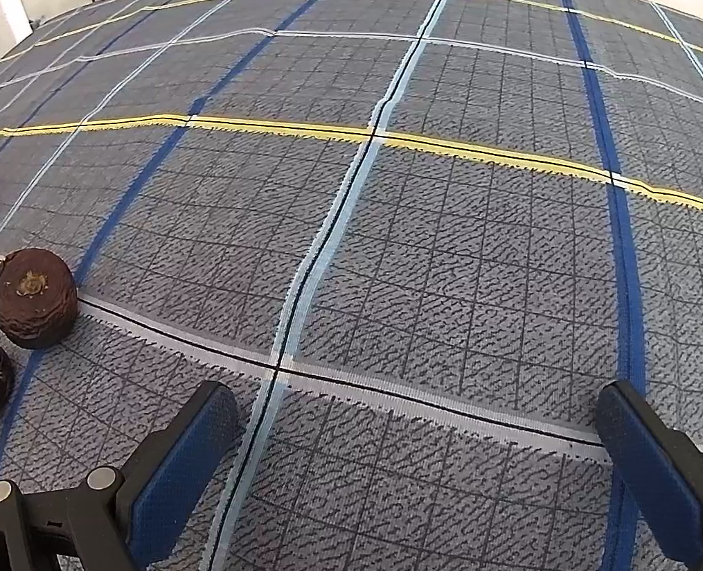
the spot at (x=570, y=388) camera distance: 10.8 cm.
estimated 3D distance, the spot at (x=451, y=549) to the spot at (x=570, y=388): 5.6 cm.
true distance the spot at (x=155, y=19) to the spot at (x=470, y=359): 43.6 cm.
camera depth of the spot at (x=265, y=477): 10.7 cm.
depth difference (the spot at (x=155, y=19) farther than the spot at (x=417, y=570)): 25.2 cm.
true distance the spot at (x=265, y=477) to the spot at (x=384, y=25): 27.0 cm.
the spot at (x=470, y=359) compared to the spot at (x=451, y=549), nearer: The spot at (x=451, y=549).
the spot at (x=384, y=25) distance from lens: 24.8 cm.
